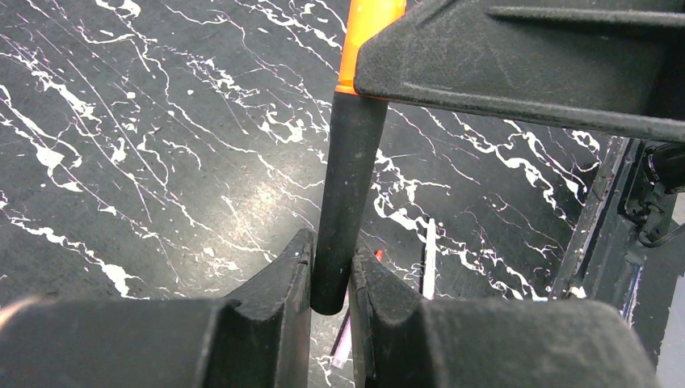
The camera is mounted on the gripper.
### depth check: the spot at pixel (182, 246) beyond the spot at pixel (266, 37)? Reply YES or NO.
NO

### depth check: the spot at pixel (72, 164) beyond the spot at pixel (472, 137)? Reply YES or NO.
NO

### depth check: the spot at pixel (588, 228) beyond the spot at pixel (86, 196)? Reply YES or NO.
YES

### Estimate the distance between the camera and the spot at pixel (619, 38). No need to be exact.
8 centimetres

